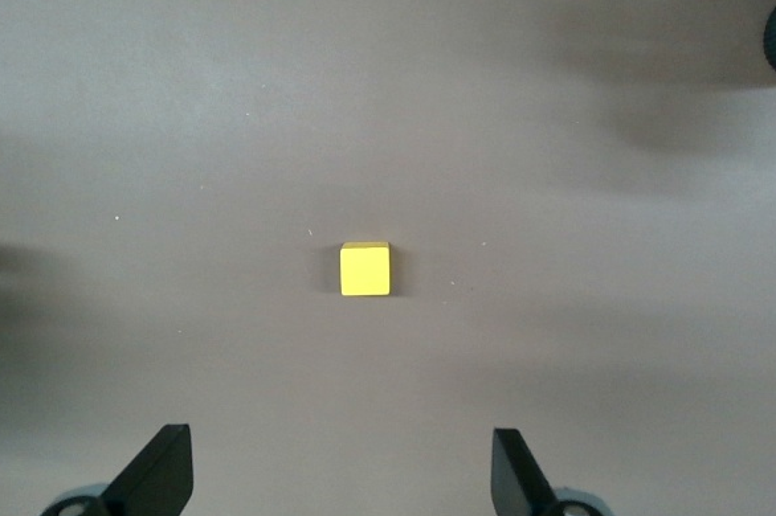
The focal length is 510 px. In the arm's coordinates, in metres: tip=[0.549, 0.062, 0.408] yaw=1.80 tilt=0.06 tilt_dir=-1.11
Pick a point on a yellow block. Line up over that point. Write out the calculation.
Yellow block: pixel (364, 259)
Going straight down, the gripper lands at: (386, 267)
Offset right in the picture ≈ -0.022 m
Offset up in the picture ≈ 0.008 m
Picture right, in the arm's axes = (cos(yaw), sin(yaw)) = (cos(1.80), sin(1.80)) = (-0.227, 0.974)
Picture up, in the arm's axes = (-sin(yaw), cos(yaw)) = (-0.974, -0.227)
Move = offset right × picture right + offset up × picture up = -0.022 × (-0.227, 0.974) + 0.008 × (-0.974, -0.227) = (-0.003, -0.023) m
New position = tip + move = (0.549, 0.062) + (-0.003, -0.023) = (0.546, 0.039) m
Distance to move = √((-0.003)² + (-0.023)²) = 0.023 m
Lined up before the move (within 0.02 m)? 0.023 ≥ 0.02, so no
